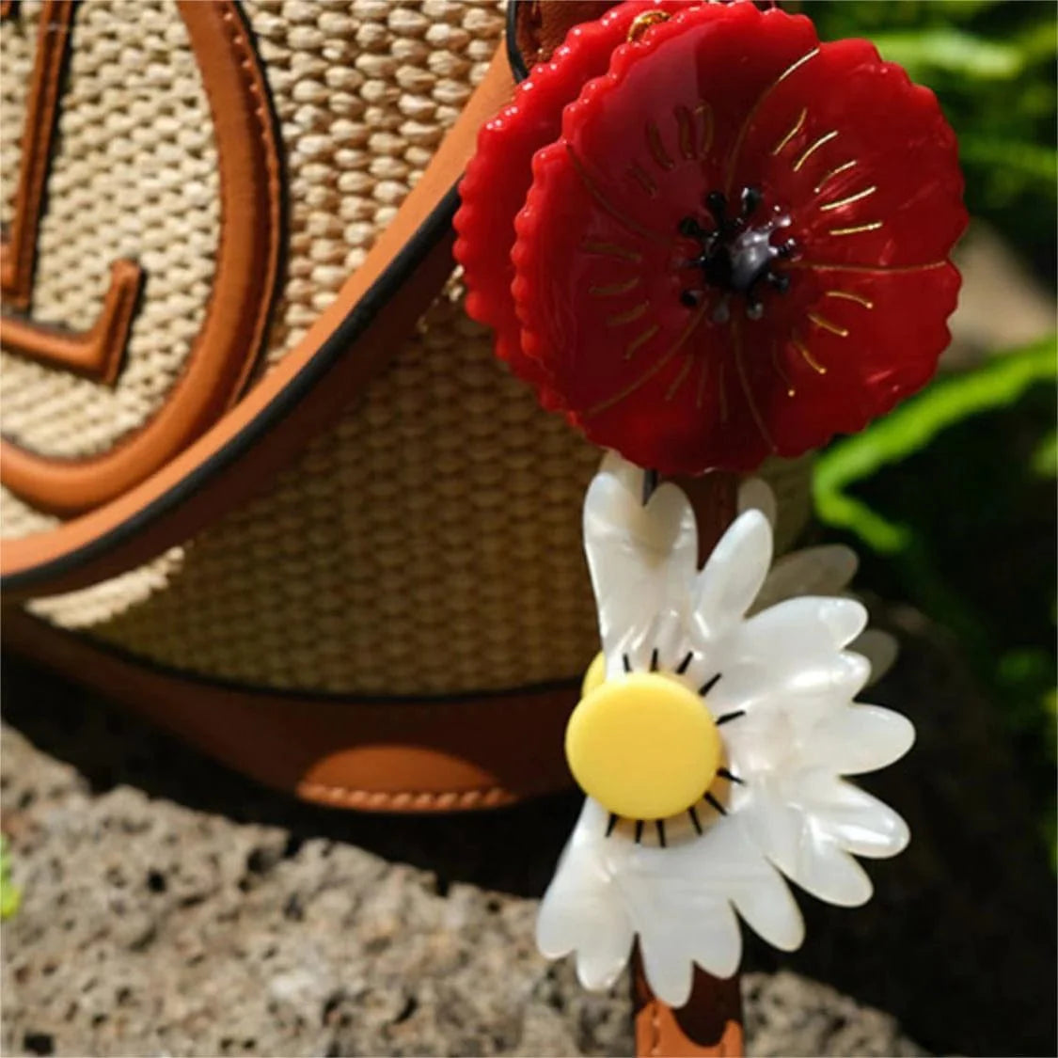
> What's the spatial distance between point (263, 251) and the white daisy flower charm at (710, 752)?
7.9 centimeters
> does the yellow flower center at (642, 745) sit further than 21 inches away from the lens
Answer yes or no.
no
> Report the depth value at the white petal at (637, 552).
Around 24.2 centimeters.
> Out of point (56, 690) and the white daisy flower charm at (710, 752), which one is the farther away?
Point (56, 690), I'd say.
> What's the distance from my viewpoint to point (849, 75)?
Looks like 22.7 centimeters.
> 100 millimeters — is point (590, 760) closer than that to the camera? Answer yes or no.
no
